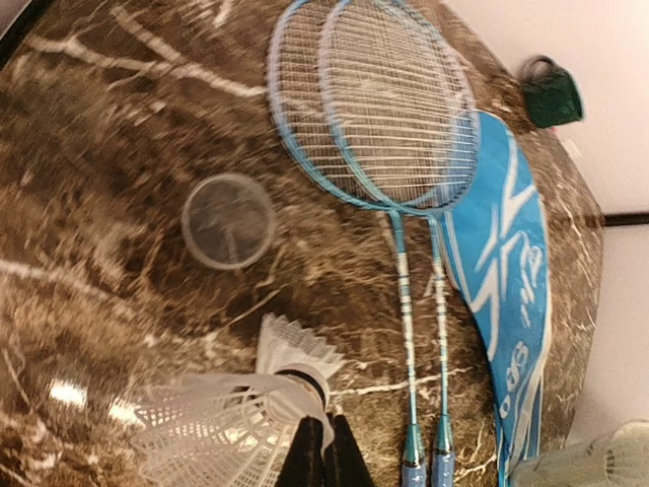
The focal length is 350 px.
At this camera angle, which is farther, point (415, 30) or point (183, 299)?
point (415, 30)

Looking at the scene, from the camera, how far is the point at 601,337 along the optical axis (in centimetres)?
68.4

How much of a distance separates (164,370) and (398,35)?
0.39 meters

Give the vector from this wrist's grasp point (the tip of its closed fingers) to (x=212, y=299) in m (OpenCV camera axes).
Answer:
(-0.074, -0.016, 0.141)

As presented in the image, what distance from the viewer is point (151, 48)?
212 mm

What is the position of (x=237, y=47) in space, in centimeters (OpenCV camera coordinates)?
(-6.3, -16.0, 24.6)

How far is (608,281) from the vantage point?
2.372 ft

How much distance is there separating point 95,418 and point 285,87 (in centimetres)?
28.9

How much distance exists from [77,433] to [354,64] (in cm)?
38.1

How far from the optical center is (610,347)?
2.135 ft

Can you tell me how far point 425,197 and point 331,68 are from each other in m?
0.15

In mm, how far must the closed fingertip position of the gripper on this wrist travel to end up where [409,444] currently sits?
274

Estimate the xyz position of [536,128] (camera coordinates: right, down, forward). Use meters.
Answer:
(0.385, -0.203, 0.499)

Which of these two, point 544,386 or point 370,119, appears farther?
point 544,386

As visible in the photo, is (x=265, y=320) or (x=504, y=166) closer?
(x=265, y=320)

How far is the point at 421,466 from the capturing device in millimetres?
300

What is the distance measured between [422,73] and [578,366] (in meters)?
0.71

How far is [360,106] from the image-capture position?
29.8 cm

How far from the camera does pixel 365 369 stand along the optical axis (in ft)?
0.97

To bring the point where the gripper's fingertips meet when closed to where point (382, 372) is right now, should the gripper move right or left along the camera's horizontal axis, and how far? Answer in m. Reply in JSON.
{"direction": "right", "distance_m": 0.060}

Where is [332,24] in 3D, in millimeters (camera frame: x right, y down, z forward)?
(15, -199, 273)

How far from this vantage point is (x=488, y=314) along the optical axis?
0.36m

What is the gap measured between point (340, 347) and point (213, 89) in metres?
0.23

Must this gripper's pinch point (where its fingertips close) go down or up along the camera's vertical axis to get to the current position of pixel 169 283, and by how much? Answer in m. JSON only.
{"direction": "up", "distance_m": 0.028}

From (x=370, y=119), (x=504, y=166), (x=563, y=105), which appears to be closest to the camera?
(x=370, y=119)

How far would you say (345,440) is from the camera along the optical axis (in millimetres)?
76

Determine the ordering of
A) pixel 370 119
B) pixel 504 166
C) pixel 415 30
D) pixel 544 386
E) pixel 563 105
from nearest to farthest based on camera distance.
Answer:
pixel 370 119 → pixel 415 30 → pixel 504 166 → pixel 563 105 → pixel 544 386
